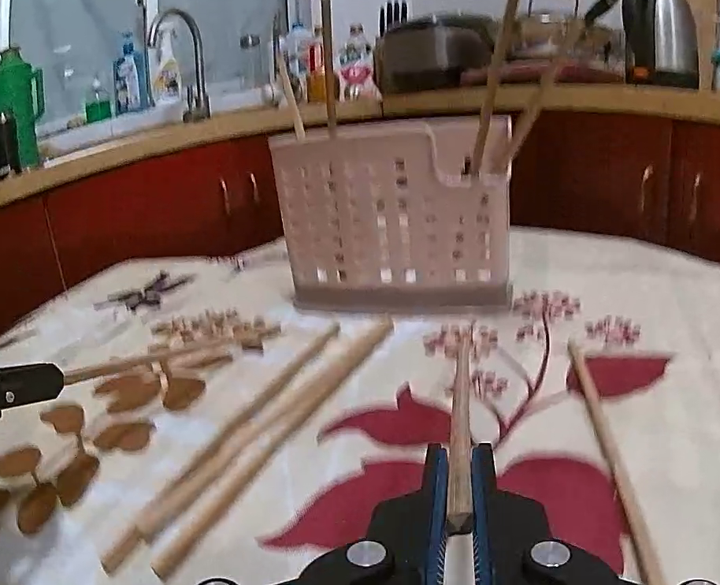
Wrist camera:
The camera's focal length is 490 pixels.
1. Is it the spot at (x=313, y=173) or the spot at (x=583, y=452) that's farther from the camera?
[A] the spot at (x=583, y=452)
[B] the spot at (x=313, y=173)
[B]
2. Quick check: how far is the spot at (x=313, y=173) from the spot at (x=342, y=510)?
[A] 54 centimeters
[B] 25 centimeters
[B]
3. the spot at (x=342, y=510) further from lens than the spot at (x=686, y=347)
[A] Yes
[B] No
[B]
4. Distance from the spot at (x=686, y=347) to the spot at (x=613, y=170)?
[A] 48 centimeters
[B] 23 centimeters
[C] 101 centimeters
[A]
